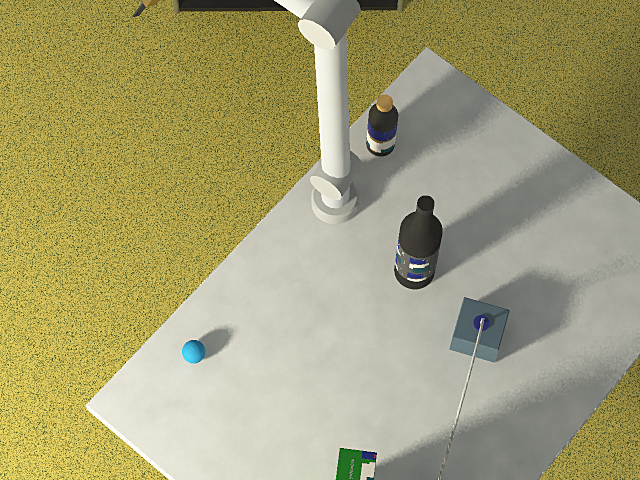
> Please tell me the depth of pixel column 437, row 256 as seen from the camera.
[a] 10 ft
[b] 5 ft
[a]
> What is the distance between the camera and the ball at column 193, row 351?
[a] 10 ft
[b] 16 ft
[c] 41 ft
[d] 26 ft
[a]
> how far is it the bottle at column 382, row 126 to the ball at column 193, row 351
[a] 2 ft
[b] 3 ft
[a]
